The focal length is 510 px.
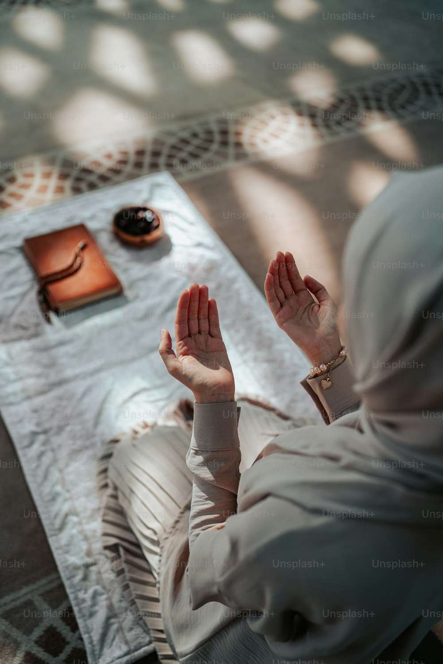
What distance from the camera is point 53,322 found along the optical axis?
2.08m

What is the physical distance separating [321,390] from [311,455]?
0.46 m

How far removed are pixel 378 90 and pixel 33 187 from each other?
2465 mm

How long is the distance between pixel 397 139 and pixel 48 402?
2.64 meters

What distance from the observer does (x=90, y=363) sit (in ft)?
6.55

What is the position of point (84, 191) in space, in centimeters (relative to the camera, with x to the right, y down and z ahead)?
(-72, -74, 266)

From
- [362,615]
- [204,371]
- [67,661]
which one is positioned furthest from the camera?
[67,661]

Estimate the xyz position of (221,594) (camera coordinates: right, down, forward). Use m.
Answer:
(0.00, 0.42, 0.82)

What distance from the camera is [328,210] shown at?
2730 mm

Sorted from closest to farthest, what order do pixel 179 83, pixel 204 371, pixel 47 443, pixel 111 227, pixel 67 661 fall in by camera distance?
pixel 204 371 → pixel 67 661 → pixel 47 443 → pixel 111 227 → pixel 179 83

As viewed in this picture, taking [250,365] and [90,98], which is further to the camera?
[90,98]

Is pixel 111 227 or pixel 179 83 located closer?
pixel 111 227

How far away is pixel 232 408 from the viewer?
3.59 ft

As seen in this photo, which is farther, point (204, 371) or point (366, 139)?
point (366, 139)

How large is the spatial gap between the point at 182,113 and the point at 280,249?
4.29 feet

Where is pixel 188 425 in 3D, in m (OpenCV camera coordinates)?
(-0.10, 0.30, 1.60)

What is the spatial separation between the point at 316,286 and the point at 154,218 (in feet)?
3.93

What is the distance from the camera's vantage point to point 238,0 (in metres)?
4.34

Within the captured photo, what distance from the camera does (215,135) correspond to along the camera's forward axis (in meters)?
3.10

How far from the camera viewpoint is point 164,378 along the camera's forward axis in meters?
1.98

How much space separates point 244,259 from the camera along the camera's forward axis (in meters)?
2.47

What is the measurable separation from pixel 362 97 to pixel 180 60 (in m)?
1.33

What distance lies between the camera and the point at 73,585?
1.51 meters
